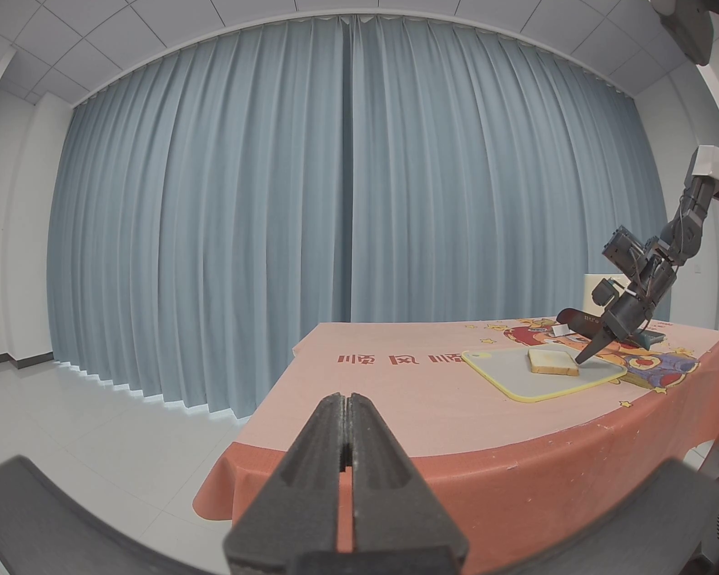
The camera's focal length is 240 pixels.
Looking from the camera, how much further away is the spot at pixel <461, 328> than the spot at pixel <411, 356>, in cm?

18.9

What depth does the camera see the spot at pixel <277, 234> at, in cm?

116.9

Compute the depth of the spot at pixel <460, 82> in camera coordinates. In cm, please.

112.4

camera to the spot at pixel <198, 414> distance pls
In cm, please.

118.5

Give the depth of the spot at pixel <188, 349> relative to the camera. In cm, please.

117.5

Depth to the spot at pixel <431, 230>, please. In cm, please.

117.6

